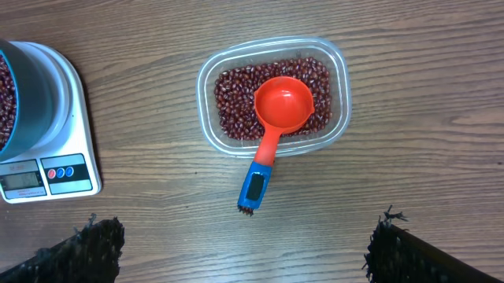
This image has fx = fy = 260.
The gripper's remaining advance to be level with the blue handle seen at (257, 185) is 14.3 cm.
For the fingertips to be even with the red scoop seen at (281, 106), the arm must advance 20.1 cm.
The lateral correction needed for the red scoop seen at (281, 106) is to the right.
